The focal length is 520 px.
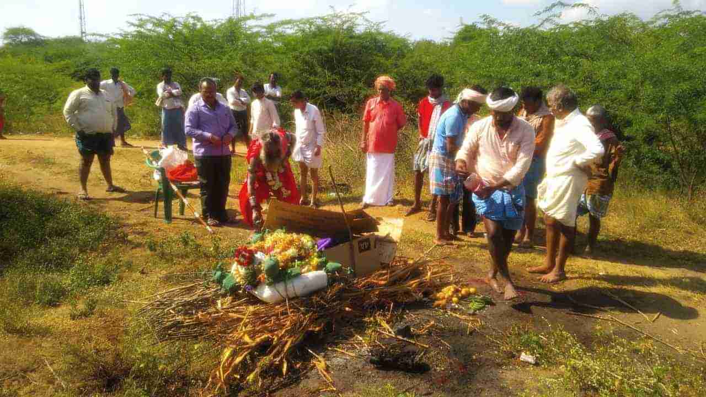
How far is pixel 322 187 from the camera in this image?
9820mm

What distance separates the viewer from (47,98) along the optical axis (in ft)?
63.4

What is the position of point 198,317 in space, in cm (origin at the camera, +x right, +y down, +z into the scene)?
(-122, 93, 412)

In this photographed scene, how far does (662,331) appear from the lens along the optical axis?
14.8 ft

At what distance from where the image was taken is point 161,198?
874 cm

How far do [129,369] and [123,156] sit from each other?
9313mm

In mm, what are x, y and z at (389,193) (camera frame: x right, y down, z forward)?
(576, -75, 8359)

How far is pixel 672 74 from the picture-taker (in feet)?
26.8

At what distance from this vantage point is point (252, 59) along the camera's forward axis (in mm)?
18016

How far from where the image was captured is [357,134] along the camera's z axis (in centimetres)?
1201

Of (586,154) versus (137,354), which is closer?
(137,354)

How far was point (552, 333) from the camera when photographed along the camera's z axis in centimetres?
428

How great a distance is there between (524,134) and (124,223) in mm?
5457

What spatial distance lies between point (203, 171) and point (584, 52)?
7.40 meters

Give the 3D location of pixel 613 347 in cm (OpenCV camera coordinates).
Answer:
(206, 118, 414)

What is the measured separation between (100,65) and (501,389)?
22.9m

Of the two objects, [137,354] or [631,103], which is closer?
[137,354]

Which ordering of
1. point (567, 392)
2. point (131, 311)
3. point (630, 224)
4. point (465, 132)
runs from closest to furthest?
point (567, 392)
point (131, 311)
point (465, 132)
point (630, 224)

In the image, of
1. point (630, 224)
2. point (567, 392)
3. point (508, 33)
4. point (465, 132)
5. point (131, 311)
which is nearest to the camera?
point (567, 392)

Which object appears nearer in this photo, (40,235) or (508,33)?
(40,235)

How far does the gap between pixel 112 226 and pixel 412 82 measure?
1174 cm

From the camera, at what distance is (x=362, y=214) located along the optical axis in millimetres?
4859

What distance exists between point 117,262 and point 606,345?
4.82 metres
